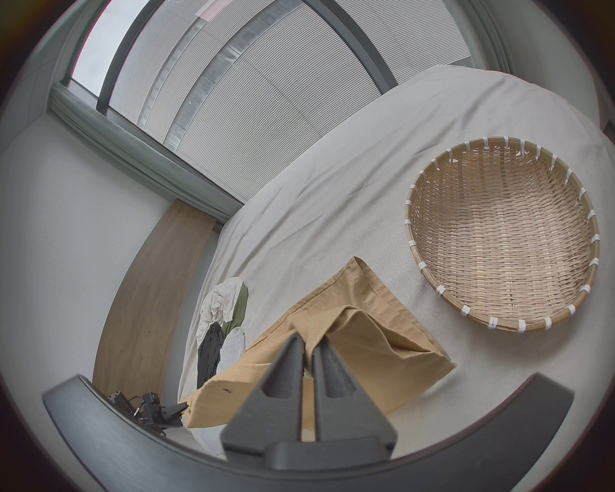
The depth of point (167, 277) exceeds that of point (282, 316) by 18.9 in.
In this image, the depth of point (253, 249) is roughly 25.7 in.
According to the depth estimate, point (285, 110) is 33.6 in from the camera.
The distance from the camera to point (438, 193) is 8.6 in.
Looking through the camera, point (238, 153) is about 40.8 in away.
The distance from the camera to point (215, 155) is 40.6 in.
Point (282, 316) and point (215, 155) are 48.2 in apart.
